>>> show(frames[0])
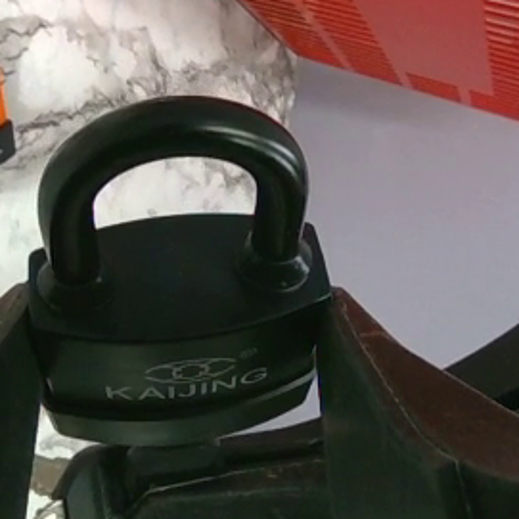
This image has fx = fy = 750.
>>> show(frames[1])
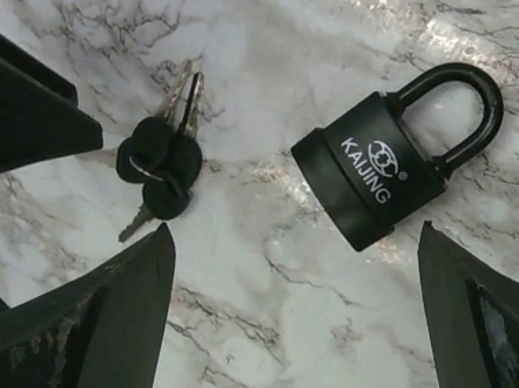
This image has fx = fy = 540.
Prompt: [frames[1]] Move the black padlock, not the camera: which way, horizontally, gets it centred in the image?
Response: left

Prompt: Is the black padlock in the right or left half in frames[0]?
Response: left

